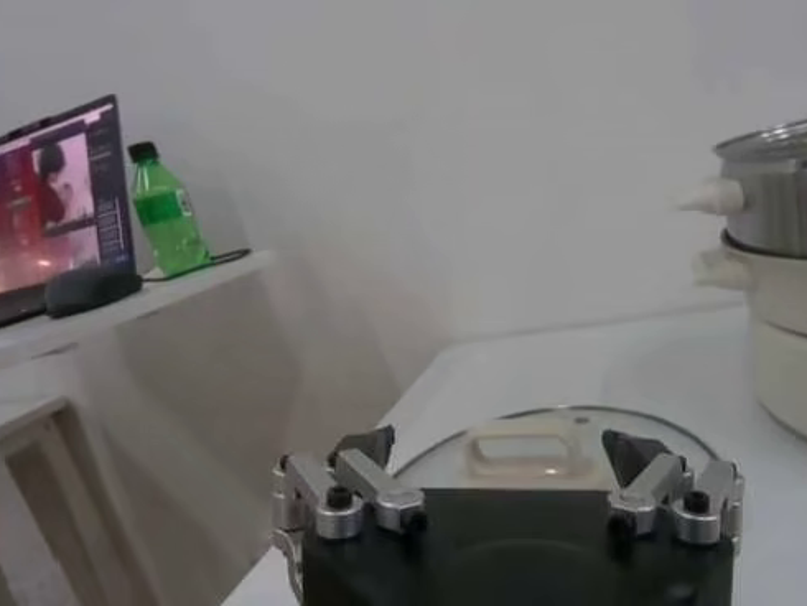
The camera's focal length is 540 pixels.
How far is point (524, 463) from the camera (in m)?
0.41
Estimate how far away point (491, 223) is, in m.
0.78
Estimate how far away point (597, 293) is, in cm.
75.8
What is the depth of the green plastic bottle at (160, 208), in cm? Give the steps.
Physical span ≈ 6.1 cm
Endpoints: (139, 217), (186, 198)
Span in pixels = √((186 − 139)² + (217 − 198)²) = 51 px
Distance from the camera = focal length × physical span / span in pixels = 540 × 6.1 / 51 = 64.6 cm
